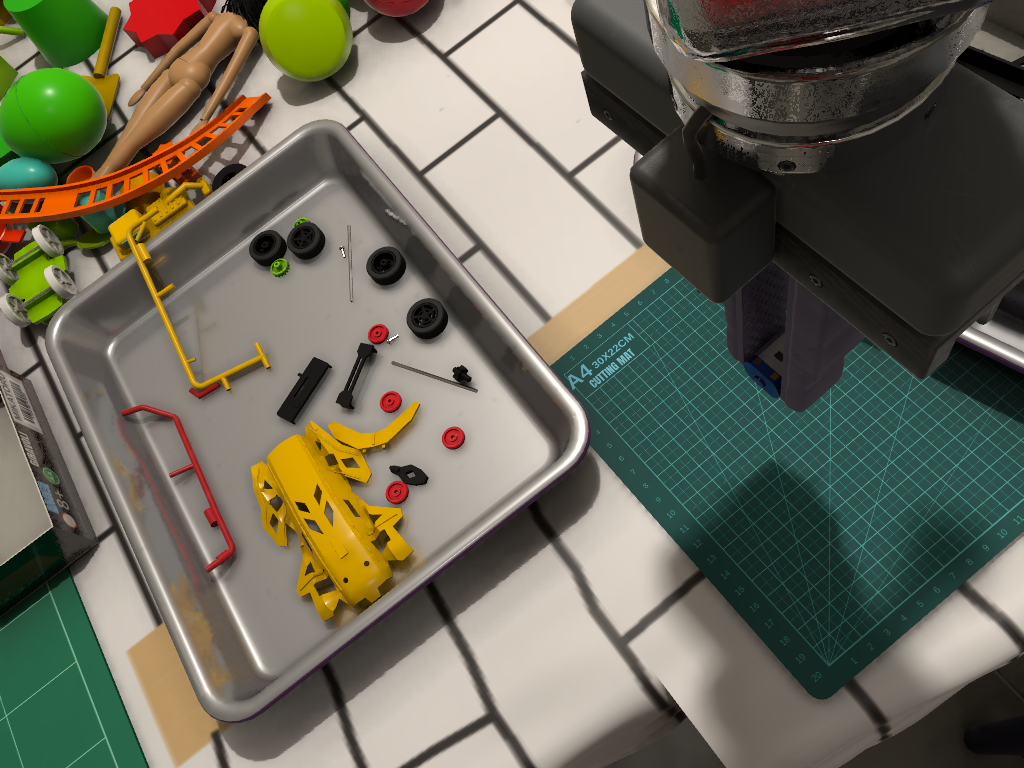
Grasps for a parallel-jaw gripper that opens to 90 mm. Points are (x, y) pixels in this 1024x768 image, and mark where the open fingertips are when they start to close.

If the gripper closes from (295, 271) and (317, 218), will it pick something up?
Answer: Yes

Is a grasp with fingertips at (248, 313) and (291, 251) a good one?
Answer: No

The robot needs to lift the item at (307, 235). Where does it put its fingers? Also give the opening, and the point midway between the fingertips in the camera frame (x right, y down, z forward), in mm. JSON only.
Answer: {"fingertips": [[310, 216], [310, 274]], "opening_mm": 47, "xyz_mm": [-134, -92, 579]}

